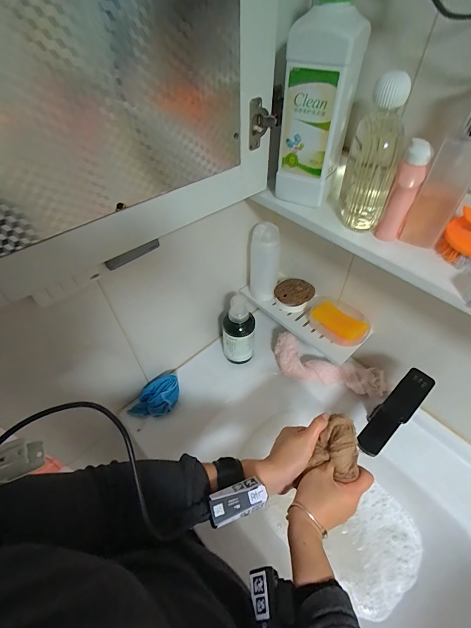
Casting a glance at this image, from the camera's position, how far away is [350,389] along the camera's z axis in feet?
2.22

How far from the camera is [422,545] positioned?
1.888 ft

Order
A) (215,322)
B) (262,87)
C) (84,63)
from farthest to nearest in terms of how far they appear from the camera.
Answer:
(215,322), (262,87), (84,63)

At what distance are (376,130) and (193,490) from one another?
1.581ft

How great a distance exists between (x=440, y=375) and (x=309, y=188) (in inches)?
18.06

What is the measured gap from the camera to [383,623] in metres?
0.51

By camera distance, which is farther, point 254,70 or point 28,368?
point 28,368

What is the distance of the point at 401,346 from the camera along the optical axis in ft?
2.11

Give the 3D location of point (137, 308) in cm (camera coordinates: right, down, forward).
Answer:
(-16.9, -1.0, 52.9)

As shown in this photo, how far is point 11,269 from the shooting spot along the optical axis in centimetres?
31.7

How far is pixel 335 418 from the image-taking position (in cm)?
45.0

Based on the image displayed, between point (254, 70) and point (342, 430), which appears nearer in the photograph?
point (254, 70)

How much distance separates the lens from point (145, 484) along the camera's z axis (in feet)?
1.17

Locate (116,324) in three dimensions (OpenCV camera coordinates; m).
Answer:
(-0.200, 0.017, 0.514)

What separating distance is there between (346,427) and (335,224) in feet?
0.97

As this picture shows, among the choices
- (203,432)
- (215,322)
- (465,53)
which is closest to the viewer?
(465,53)

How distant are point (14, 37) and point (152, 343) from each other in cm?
47.0

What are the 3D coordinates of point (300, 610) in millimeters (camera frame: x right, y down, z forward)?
(65, 294, 303)

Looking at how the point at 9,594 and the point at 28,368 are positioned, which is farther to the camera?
the point at 28,368

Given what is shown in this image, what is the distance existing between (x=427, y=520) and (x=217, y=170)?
2.409 feet

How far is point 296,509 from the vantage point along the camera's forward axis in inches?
15.00

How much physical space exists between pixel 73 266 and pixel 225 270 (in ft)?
1.07

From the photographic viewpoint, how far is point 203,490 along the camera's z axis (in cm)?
37.2
